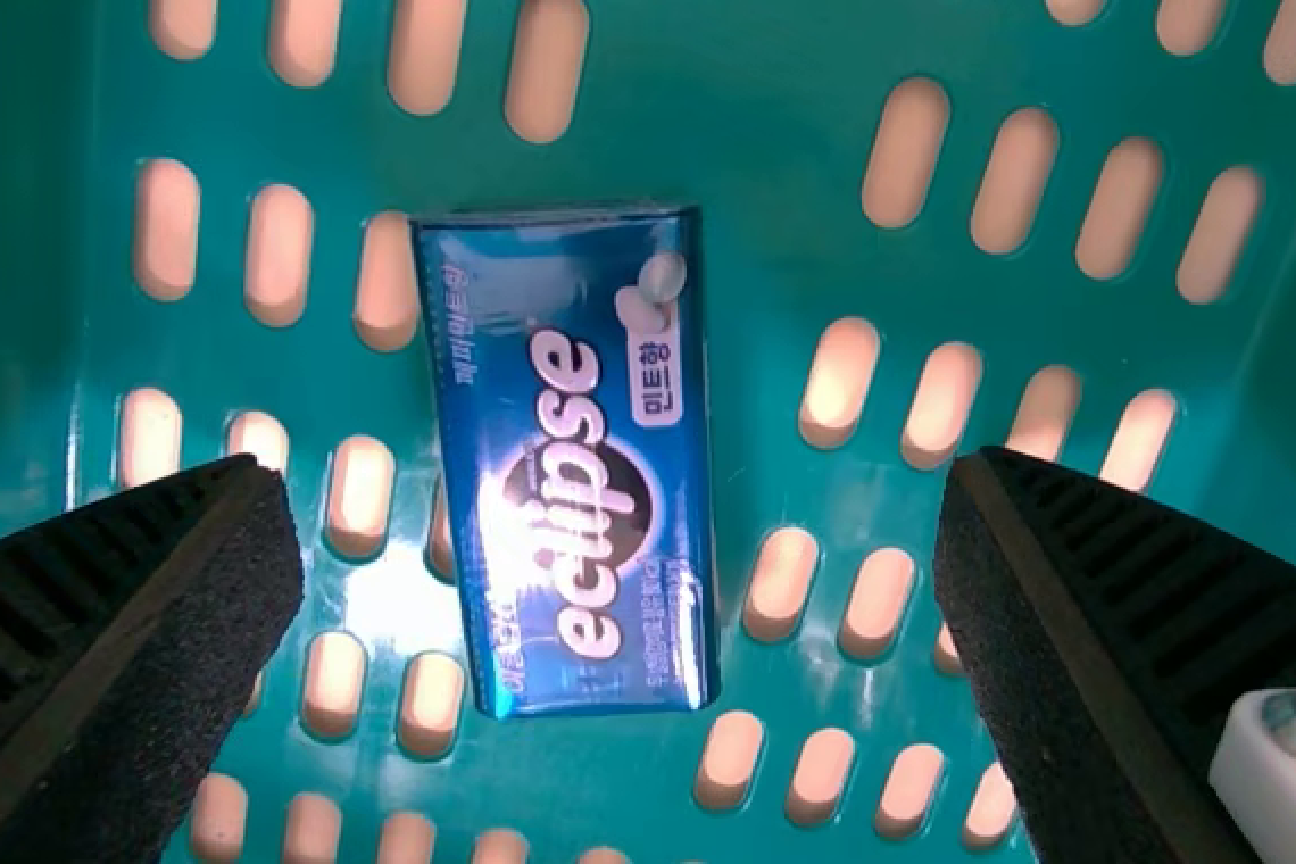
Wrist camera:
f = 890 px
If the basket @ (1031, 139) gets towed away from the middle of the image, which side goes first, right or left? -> right
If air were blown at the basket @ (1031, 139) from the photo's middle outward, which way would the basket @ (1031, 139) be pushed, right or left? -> right
